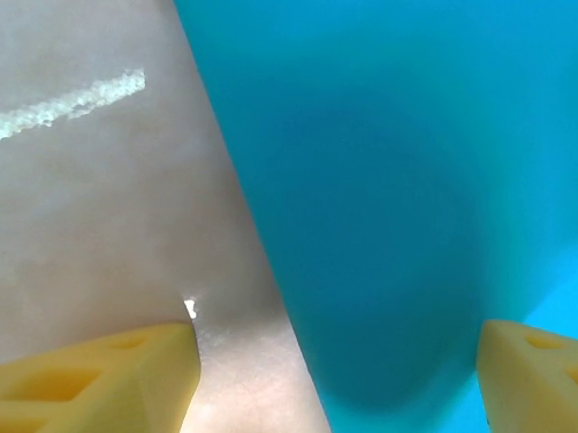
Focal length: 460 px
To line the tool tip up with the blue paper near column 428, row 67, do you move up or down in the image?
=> Up, in the image.
